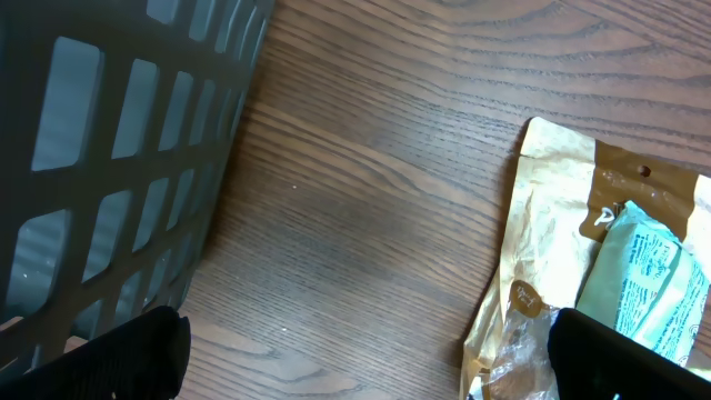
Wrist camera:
<question>The gripper needs to line up with the teal packet at (646,289); what side-to-side move does that take?</question>
<answer>15.7 centimetres to the right</answer>
<question>Along the approach axis only, how far from the fingertips to the teal packet at (646,289)?</question>
<answer>approx. 8.2 centimetres</answer>
